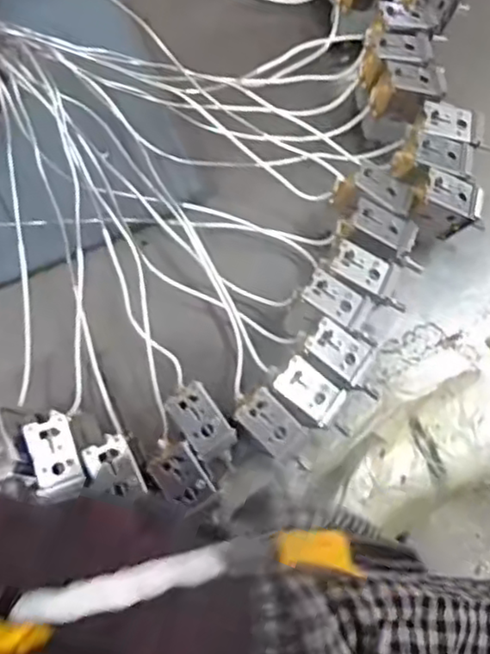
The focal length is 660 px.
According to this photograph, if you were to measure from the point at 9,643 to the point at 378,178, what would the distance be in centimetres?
30.5

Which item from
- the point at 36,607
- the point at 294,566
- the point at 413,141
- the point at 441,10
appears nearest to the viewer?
the point at 36,607

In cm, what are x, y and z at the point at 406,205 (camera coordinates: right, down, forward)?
(9.8, -7.3, 39.1)

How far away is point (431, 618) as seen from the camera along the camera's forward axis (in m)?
0.300

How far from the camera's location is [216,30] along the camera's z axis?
1.731ft

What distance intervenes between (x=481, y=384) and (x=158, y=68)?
28.2 cm

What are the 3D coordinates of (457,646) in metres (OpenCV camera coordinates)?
(0.098, 0.147, 0.299)

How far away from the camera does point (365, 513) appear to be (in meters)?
0.377

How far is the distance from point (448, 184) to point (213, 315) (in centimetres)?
16.8

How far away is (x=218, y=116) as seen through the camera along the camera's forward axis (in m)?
0.413

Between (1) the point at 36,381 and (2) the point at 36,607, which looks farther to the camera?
(1) the point at 36,381

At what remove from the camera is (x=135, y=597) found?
217 millimetres

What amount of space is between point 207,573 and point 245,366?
0.184 metres

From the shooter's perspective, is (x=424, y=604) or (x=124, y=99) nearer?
(x=424, y=604)

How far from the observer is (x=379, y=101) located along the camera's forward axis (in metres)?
0.428

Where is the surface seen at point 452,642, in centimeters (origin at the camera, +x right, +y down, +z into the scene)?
(9.5, 14.5, 29.8)

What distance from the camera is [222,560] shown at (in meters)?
0.234

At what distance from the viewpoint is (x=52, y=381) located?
0.411 m

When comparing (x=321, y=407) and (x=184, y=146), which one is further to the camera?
(x=184, y=146)

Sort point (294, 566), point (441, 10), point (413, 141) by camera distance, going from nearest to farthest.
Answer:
1. point (294, 566)
2. point (413, 141)
3. point (441, 10)

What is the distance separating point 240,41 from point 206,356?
26.4 centimetres

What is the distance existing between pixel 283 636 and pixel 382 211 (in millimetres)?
242

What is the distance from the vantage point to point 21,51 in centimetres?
37.3
